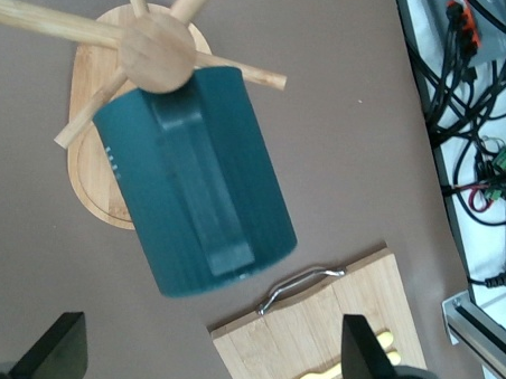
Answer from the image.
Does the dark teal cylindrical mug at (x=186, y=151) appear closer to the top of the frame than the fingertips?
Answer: Yes.
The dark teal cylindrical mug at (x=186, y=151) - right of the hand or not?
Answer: No.
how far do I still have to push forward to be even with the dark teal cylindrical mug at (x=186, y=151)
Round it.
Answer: About 0.02 meters.
